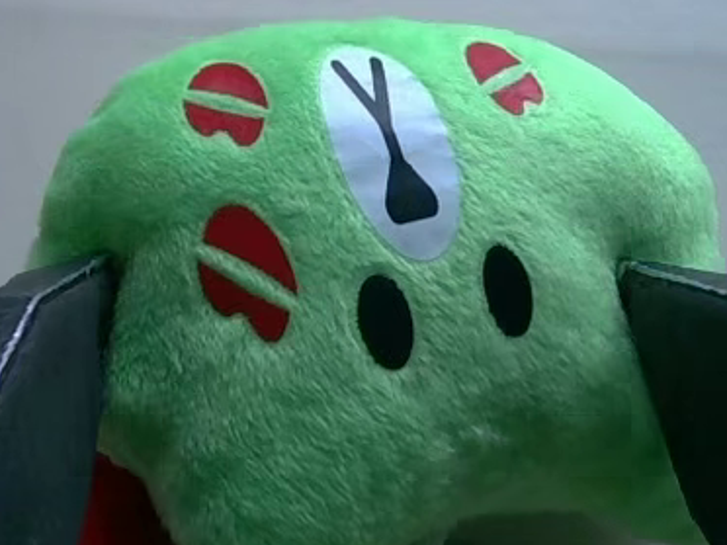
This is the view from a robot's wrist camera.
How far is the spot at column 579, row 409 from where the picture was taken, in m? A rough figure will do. 0.09 m
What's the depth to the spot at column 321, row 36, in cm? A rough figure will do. 11 cm
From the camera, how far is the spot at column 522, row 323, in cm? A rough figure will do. 9 cm
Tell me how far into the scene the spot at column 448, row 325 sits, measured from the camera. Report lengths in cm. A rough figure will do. 9 cm
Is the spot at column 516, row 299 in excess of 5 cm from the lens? yes
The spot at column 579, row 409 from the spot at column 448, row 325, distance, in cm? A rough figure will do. 2 cm
